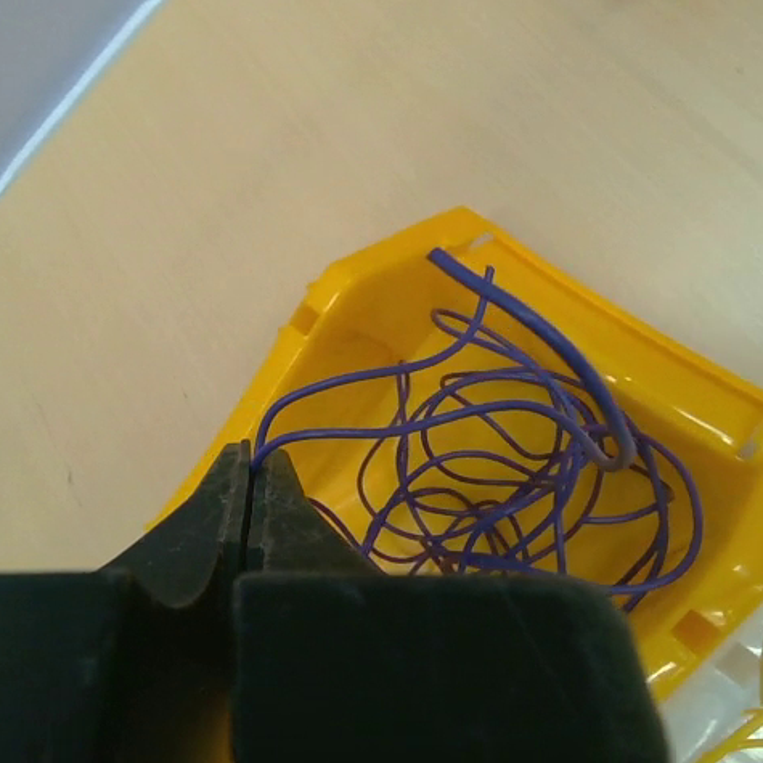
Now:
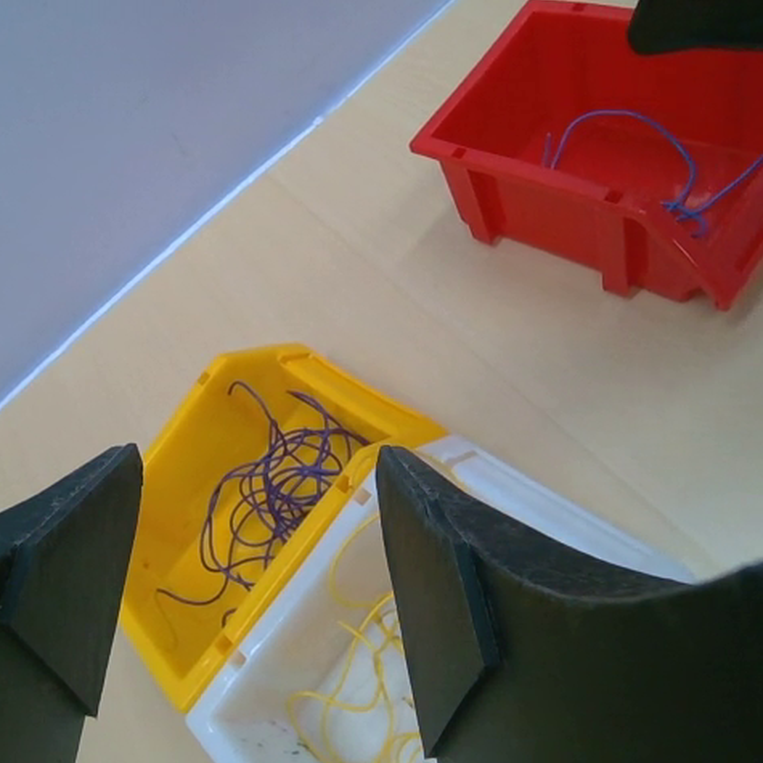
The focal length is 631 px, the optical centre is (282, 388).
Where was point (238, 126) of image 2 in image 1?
out of view
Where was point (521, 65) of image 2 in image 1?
out of view
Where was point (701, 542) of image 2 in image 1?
out of view
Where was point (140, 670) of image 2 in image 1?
hidden
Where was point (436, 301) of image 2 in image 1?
[729, 107]
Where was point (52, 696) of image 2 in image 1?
on the gripper
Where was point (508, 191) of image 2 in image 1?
out of view
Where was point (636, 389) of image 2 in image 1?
out of view
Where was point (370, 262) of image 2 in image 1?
[571, 18]
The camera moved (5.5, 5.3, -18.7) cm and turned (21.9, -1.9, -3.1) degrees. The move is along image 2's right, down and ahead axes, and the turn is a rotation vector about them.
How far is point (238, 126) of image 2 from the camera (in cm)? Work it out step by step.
Same point in image 1: out of view, so can't triangulate
Depth ≈ 51.8 cm
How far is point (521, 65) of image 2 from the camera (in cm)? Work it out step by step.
Same point in image 1: out of view, so can't triangulate
Depth ≈ 37.3 cm
